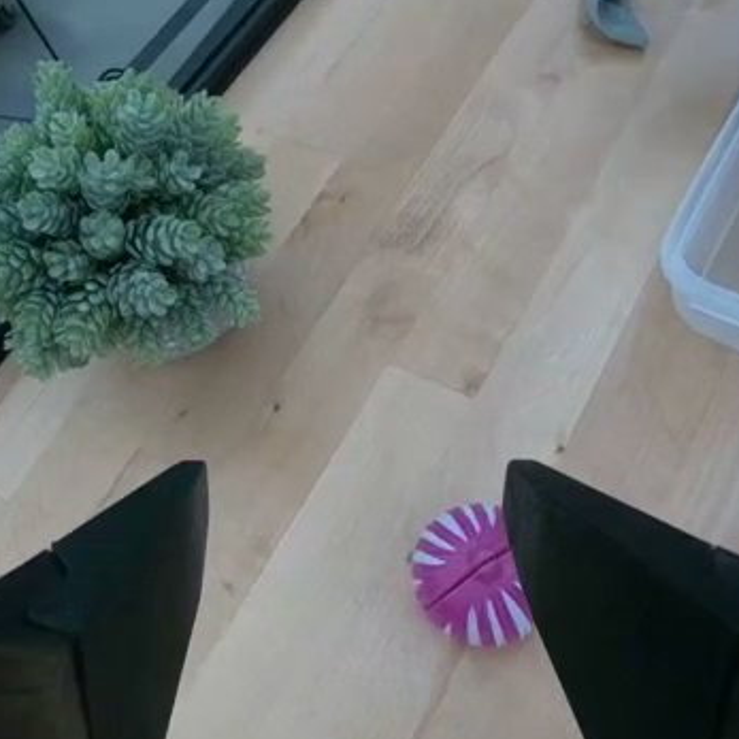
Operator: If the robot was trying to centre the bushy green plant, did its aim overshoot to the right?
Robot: Yes.
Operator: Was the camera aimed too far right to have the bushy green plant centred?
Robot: Yes.
